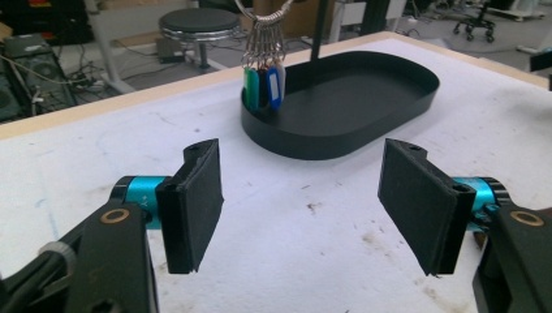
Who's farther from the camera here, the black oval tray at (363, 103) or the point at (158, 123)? the black oval tray at (363, 103)
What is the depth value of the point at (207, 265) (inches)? approximately 7.6 in
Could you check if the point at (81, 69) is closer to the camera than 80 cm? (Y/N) N
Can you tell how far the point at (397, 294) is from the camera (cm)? approximately 18.4 cm
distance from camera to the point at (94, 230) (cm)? approximately 6.3 cm
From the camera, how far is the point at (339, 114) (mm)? approximately 356 mm
